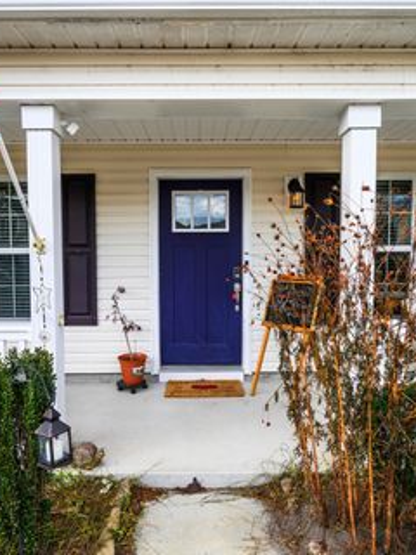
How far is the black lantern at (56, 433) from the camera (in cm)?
202.5
